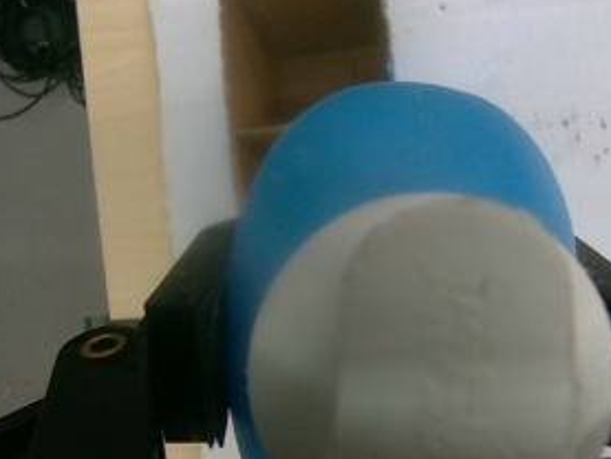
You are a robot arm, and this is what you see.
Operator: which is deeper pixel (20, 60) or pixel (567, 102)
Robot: pixel (20, 60)
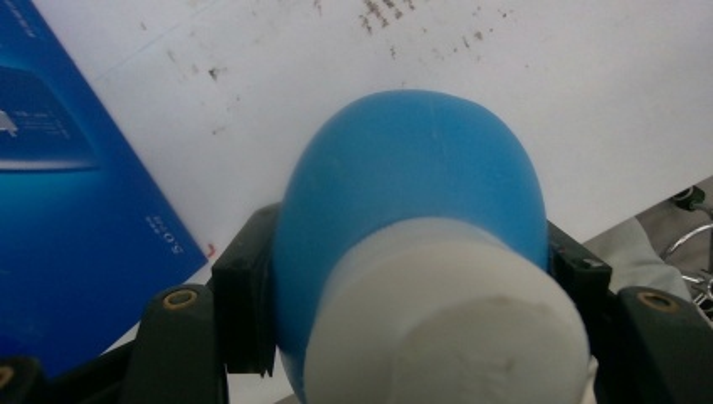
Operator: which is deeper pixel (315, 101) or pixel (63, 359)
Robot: pixel (315, 101)
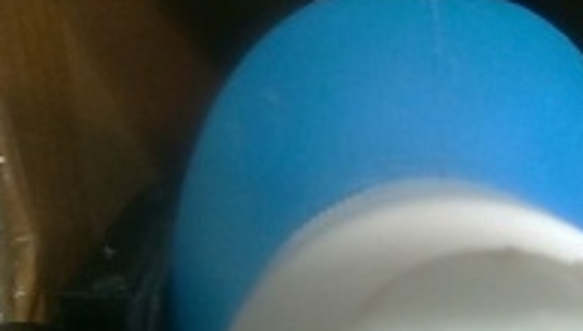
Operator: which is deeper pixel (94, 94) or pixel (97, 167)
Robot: pixel (94, 94)
